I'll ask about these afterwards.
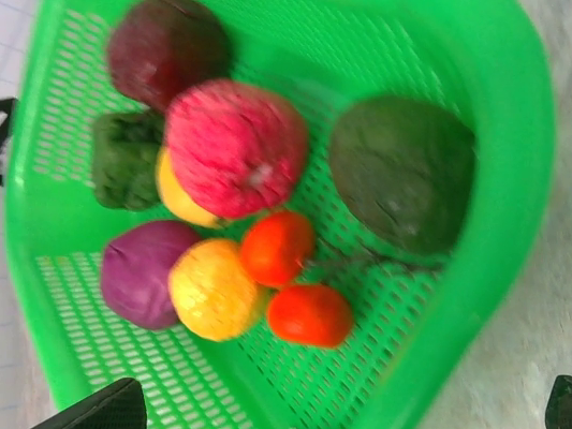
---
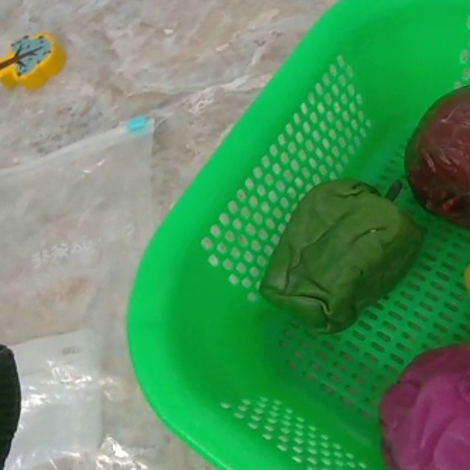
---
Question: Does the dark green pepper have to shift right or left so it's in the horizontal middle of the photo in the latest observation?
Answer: left

